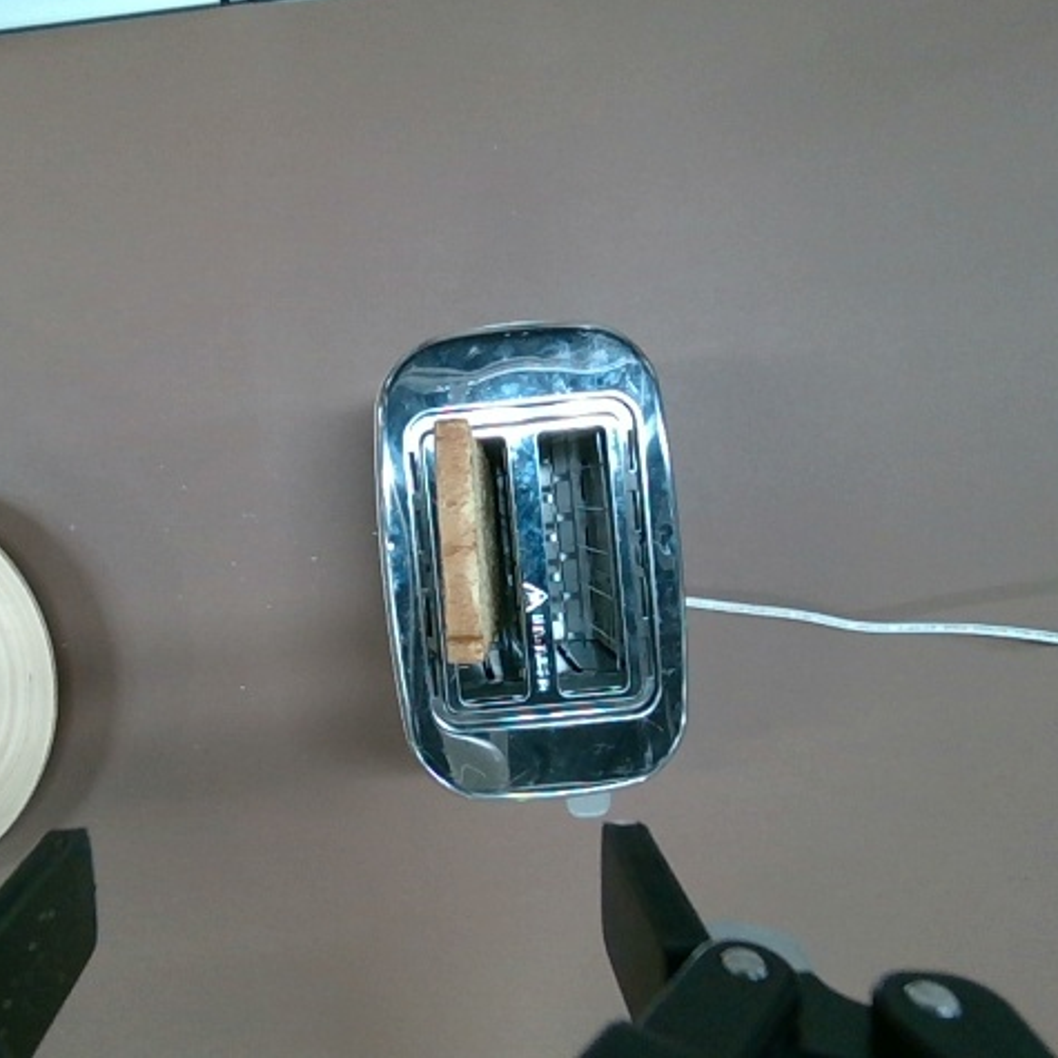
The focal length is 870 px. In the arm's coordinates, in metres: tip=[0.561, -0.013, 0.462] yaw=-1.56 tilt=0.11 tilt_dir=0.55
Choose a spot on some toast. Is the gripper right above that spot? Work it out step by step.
Toast: at (462, 540)
Going straight down, the gripper lands at: (413, 631)
Offset right in the image ≈ 0.026 m
Offset up in the image ≈ 0.049 m
Image right, in the arm's axes = (cos(yaw), sin(yaw)) = (cos(-1.56), sin(-1.56)) = (0.011, -1.000)
Image up, in the arm's axes = (-sin(yaw), cos(yaw)) = (1.000, 0.011)
Move = offset right × image right + offset up × image up = 0.026 × (0.011, -1.000) + 0.049 × (1.000, 0.011) = (0.049, -0.025) m
New position = tip + move = (0.561, -0.013) + (0.049, -0.025) = (0.610, -0.038) m
Length of the move = √(0.049² + (-0.025)²) = 0.055 m
Lined up (within 0.02 m)? 0.055 ≥ 0.02, so no
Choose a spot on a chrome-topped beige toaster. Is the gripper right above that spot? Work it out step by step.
Chrome-topped beige toaster: at (529, 573)
Going straight down, the gripper lands at: (413, 631)
Offset right in the image ≈ 0.060 m
Offset up in the image ≈ 0.029 m
Image right, in the arm's axes = (cos(yaw), sin(yaw)) = (cos(-1.56), sin(-1.56)) = (0.011, -1.000)
Image up, in the arm's axes = (-sin(yaw), cos(yaw)) = (1.000, 0.011)
Move = offset right × image right + offset up × image up = 0.060 × (0.011, -1.000) + 0.029 × (1.000, 0.011) = (0.030, -0.060) m
New position = tip + move = (0.561, -0.013) + (0.030, -0.060) = (0.591, -0.073) m
Length of the move = √(0.030² + (-0.060)²) = 0.067 m
Lined up (within 0.02 m)? 0.067 ≥ 0.02, so no
